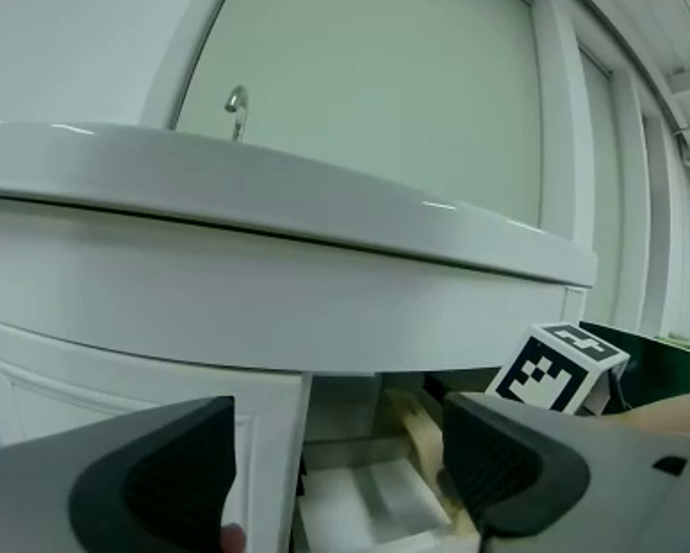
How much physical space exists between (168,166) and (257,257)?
76 mm

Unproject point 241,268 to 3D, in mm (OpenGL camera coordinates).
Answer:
(-66, 5, -166)

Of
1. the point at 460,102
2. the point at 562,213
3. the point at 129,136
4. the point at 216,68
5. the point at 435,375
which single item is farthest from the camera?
the point at 562,213

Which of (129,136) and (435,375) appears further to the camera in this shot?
(435,375)

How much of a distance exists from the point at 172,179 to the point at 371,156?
79.8 cm

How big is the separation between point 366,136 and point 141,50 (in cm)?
70.7

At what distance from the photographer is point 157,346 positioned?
0.15m

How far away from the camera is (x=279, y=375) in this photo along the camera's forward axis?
0.18 m

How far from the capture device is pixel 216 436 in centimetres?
7.4

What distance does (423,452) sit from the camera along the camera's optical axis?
25.8 centimetres

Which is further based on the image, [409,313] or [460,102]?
[460,102]

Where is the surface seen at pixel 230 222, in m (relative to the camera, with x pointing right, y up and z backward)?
(-0.068, 0.032, -0.151)

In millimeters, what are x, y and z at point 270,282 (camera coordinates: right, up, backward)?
(-49, -4, -172)

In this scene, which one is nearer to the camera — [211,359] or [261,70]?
[211,359]

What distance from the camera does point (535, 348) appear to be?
169 mm

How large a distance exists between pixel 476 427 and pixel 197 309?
0.537 feet

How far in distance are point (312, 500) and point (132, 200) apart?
433 millimetres

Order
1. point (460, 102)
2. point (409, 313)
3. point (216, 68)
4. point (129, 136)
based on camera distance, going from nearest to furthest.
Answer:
point (129, 136)
point (409, 313)
point (216, 68)
point (460, 102)

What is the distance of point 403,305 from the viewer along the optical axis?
0.660 ft

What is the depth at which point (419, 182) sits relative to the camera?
88.6 cm

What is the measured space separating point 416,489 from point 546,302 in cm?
36.3

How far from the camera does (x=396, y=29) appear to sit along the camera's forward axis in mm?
802

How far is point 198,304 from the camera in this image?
16.1cm
